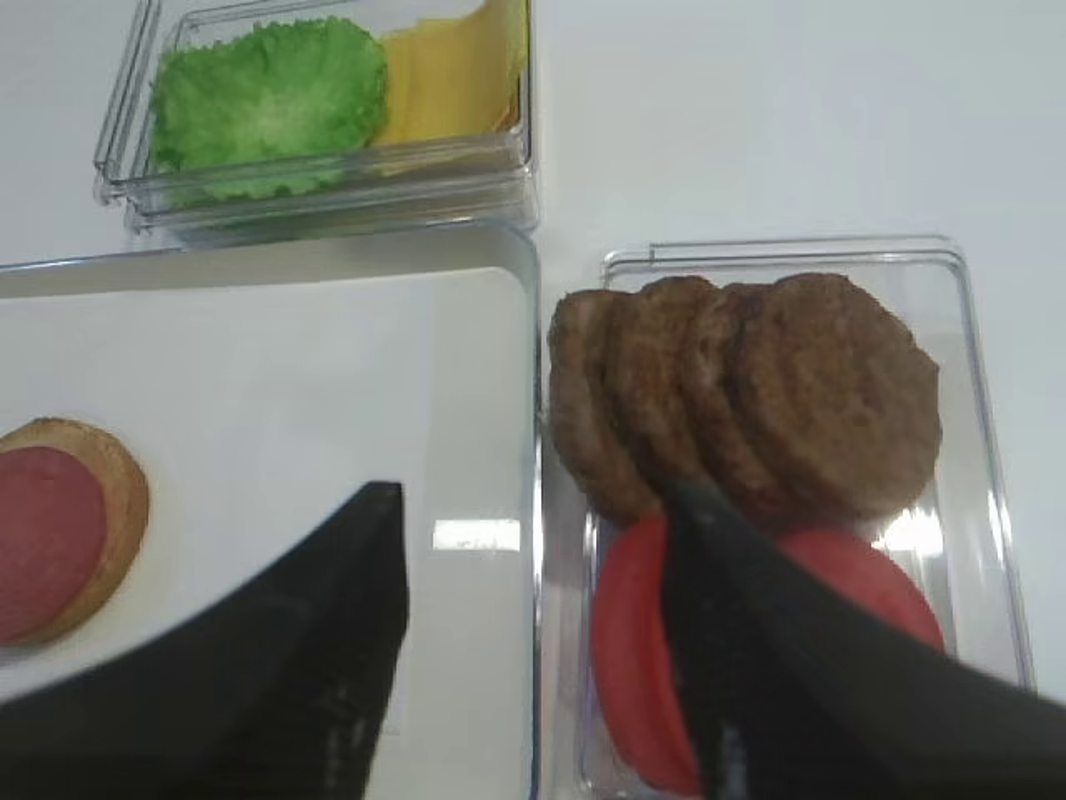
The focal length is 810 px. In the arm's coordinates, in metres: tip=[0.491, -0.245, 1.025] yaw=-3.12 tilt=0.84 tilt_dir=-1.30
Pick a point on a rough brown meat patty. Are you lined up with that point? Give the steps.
Rough brown meat patty: at (593, 454)
Going straight down, the gripper lands at: (678, 664)
Offset right in the picture ≈ -0.015 m
Offset up in the picture ≈ 0.057 m
Picture right, in the arm's axes = (cos(yaw), sin(yaw)) = (cos(-3.12), sin(-3.12)) = (-1.000, -0.022)
Picture up, in the arm's axes = (-sin(yaw), cos(yaw)) = (0.022, -1.000)
Move = offset right * picture right + offset up * picture up = -0.015 * (-1.000, -0.022) + 0.057 * (0.022, -1.000) = (0.016, -0.057) m
Goal = tip + move = (0.491, -0.245) + (0.016, -0.057) = (0.507, -0.302) m
Length of the move = sqrt(0.016^2 + (-0.057)^2) = 0.059 m
Lined up (within 0.02 m)? 0.059 >= 0.02, so no
